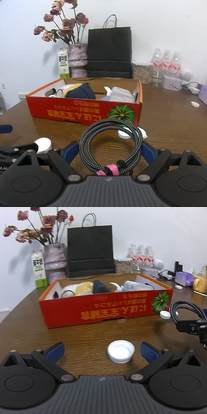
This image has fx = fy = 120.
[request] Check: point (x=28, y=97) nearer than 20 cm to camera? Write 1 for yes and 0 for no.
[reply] 0
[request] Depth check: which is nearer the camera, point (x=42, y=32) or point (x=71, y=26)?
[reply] Point (x=71, y=26).
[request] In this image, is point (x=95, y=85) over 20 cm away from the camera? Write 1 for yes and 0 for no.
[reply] 1
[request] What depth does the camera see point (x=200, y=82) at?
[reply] 60.2 cm.
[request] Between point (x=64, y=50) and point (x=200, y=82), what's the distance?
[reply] 95.4 cm.
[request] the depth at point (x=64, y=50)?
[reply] 71.7 cm.
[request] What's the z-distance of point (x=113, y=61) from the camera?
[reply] 63.9 cm.
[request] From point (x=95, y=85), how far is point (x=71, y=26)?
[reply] 39.2 cm.
